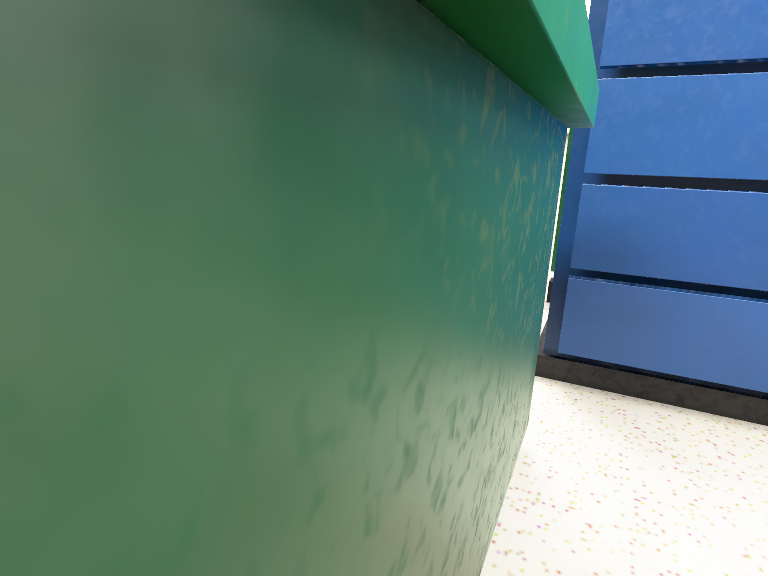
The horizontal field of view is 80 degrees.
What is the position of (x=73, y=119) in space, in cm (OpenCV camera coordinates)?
(-6.1, -3.3, 8.9)

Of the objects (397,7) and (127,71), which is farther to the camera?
(397,7)

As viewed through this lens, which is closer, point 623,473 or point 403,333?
point 403,333

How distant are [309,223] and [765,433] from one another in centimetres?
160.0

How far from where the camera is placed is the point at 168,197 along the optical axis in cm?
11.1

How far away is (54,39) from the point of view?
84 millimetres

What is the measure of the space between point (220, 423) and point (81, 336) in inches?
2.14

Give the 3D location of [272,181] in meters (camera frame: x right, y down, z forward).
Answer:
(-0.035, -0.034, 0.144)

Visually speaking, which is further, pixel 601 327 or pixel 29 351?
pixel 601 327

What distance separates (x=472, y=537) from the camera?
617 mm

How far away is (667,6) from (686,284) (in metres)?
0.732

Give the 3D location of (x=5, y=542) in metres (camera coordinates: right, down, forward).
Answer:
(-0.074, 0.050, 0.089)

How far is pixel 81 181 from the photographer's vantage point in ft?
0.302

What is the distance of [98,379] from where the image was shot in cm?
10.1

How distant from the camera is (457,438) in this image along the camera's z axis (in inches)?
17.43

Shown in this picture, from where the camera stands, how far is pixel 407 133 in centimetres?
23.2

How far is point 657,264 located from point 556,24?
115.4 cm

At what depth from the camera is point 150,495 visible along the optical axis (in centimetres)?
11.9

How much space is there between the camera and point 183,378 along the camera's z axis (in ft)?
0.405

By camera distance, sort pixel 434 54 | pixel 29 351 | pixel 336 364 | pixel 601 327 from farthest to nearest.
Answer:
pixel 601 327
pixel 434 54
pixel 336 364
pixel 29 351

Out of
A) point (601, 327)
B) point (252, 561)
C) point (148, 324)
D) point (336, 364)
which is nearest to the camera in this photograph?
point (148, 324)

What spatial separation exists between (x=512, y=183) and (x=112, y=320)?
47.0cm

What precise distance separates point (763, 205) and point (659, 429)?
63.7 cm
